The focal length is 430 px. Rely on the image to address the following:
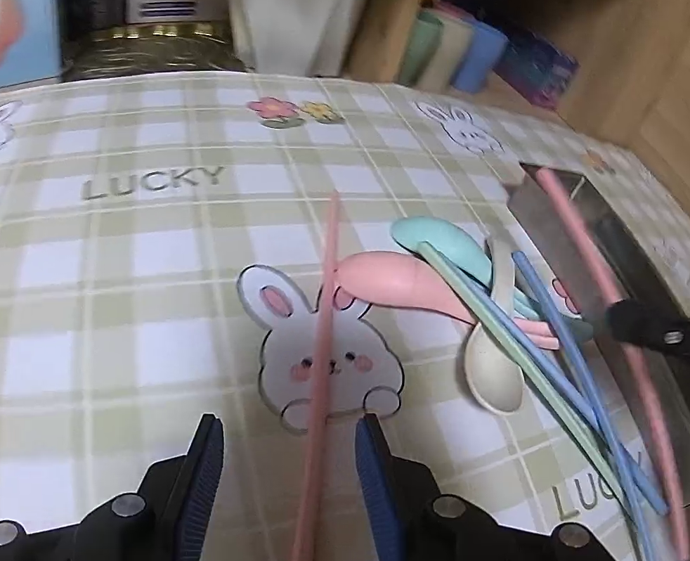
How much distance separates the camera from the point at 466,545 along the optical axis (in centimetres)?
6.3

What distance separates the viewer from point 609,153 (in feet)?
1.918

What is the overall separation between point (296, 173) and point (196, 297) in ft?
0.415

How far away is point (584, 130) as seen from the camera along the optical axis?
637 mm

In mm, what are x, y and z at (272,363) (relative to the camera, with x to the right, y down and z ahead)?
(-33, 38, 192)

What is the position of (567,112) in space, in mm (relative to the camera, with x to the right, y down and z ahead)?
(404, -302, 660)

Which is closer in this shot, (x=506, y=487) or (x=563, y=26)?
(x=506, y=487)

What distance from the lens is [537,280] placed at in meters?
0.253

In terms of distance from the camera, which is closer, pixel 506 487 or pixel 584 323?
pixel 506 487

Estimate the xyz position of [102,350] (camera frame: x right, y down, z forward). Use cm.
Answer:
(-10.8, 3.1, 17.1)

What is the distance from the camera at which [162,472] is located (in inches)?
3.49

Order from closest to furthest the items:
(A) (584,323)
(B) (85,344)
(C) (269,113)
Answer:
1. (B) (85,344)
2. (A) (584,323)
3. (C) (269,113)

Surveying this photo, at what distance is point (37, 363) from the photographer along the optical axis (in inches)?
6.14

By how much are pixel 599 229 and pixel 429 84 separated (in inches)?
12.31

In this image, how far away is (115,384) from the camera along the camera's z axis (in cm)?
16.3

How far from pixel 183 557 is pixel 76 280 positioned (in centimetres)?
17.5

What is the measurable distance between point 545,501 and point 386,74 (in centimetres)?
42.7

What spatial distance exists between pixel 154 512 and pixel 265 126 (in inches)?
12.00

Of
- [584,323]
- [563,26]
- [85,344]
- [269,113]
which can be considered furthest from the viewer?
[563,26]

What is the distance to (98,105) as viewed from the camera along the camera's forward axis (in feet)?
0.977

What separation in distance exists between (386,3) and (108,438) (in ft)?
1.516

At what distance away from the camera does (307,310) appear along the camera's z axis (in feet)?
0.714

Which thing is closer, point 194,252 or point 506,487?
point 506,487
